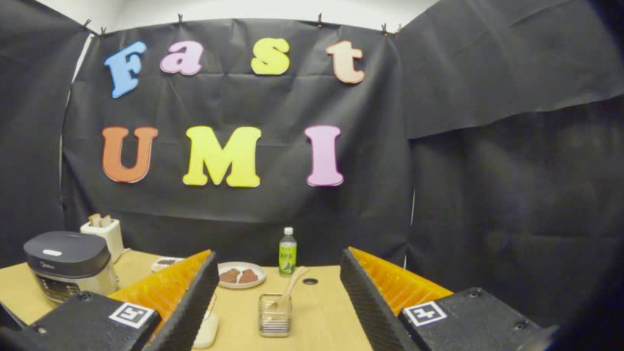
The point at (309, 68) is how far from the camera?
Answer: 116.2 centimetres
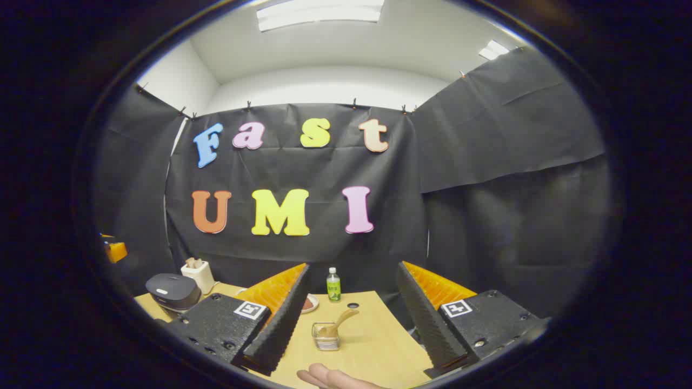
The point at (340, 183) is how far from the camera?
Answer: 107.2 centimetres
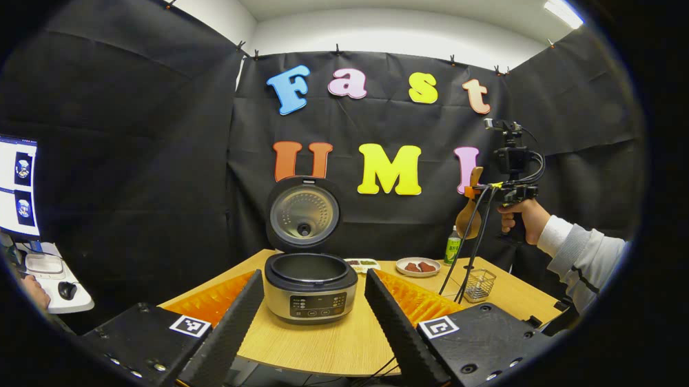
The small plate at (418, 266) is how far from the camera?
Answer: 82.7 centimetres
